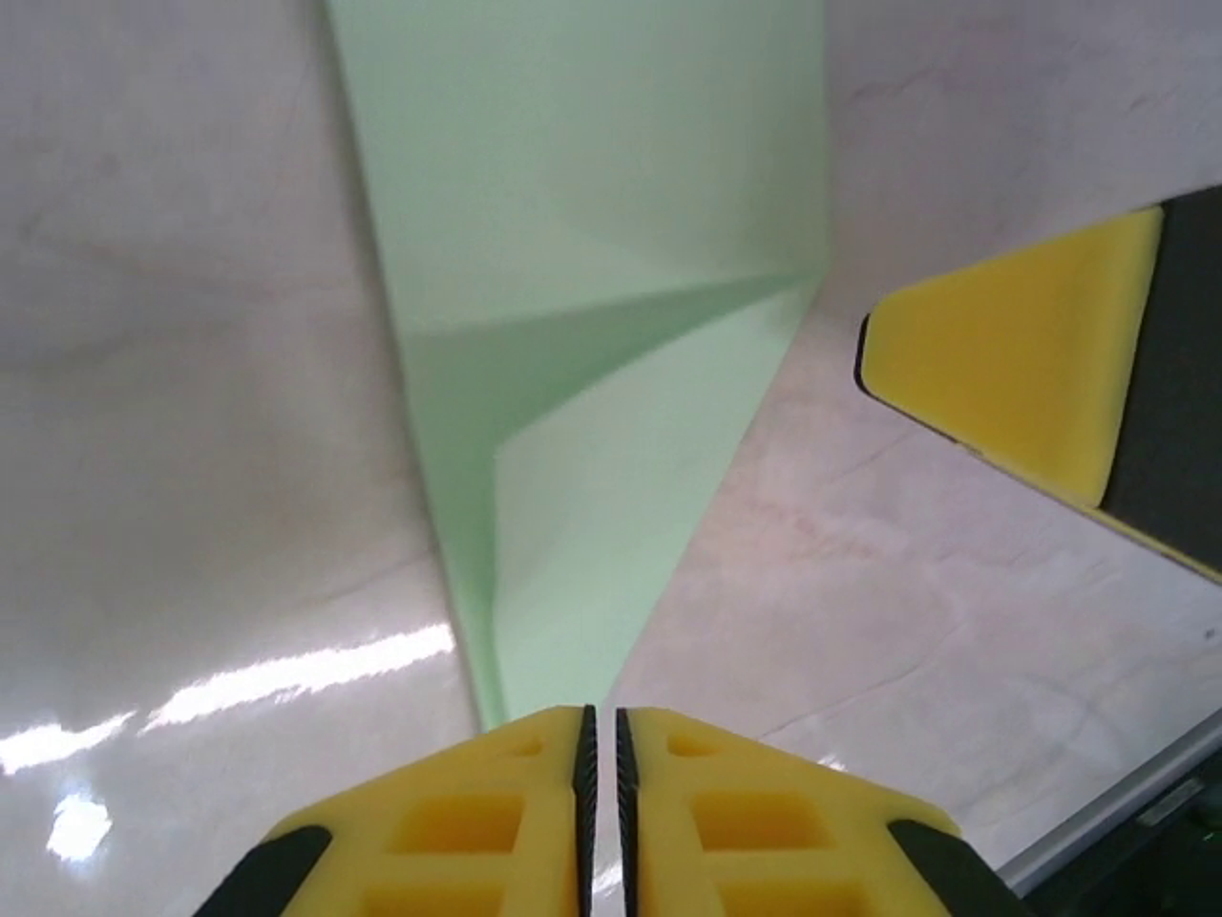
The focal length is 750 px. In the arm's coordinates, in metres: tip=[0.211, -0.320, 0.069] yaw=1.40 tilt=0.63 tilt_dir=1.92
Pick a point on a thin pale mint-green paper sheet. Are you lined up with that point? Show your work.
Thin pale mint-green paper sheet: pixel (596, 172)
Where the gripper would land, going straight down: (450, 615)
Offset right in the picture ≈ 0.031 m
Offset up in the picture ≈ 0.079 m
Picture right, in the arm's axes = (cos(yaw), sin(yaw)) = (cos(1.40), sin(1.40)) = (0.170, 0.985)
Picture up, in the arm's axes = (-sin(yaw), cos(yaw)) = (-0.985, 0.170)
Move = offset right · picture right + offset up · picture up = 0.031 · (0.170, 0.985) + 0.079 · (-0.985, 0.170) = (-0.073, 0.044) m
Goal = tip + move = (0.211, -0.320) + (-0.073, 0.044) = (0.138, -0.276) m
Distance to move = √((-0.073)² + 0.044²) = 0.085 m
Lined up (within 0.02 m)? 0.085 ≥ 0.02, so no
